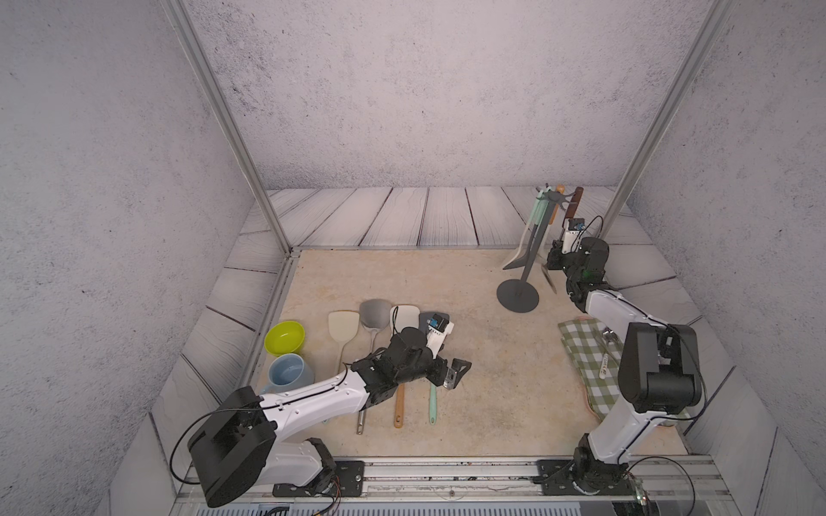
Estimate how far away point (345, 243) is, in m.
1.27
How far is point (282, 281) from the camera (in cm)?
117.1
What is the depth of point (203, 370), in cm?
80.1
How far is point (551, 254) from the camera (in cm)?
85.2
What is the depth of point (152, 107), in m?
0.66
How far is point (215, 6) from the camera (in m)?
0.72
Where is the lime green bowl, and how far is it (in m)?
(285, 337), 0.978 m
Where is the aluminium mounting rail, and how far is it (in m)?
(393, 487), 0.738 m
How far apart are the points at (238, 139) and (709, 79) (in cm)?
121.2
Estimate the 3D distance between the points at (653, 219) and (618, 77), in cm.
40.7
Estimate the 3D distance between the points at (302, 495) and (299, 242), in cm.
84.2
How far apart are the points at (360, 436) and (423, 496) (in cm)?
19.7
